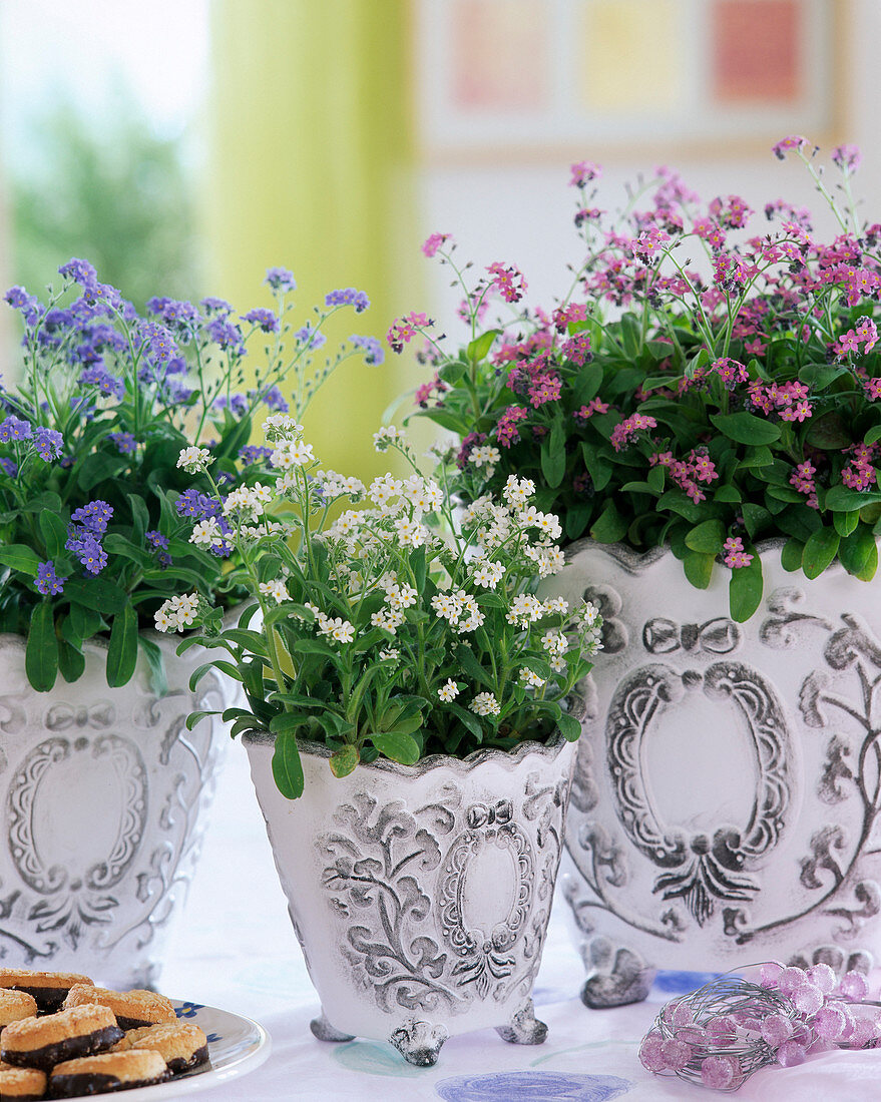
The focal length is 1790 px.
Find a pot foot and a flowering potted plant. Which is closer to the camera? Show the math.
Pot foot: pixel (614, 977), depth: about 80.3 cm
Flowering potted plant: pixel (404, 736), depth: about 70.3 cm
Comparison: 70.3 < 80.3
Answer: flowering potted plant
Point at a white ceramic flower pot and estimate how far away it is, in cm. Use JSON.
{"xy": [422, 888], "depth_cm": 71.7}
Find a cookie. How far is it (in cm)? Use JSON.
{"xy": [125, 1005], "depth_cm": 67.8}
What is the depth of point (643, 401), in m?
0.79
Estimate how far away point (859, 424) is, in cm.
76.2
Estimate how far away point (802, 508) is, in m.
0.76
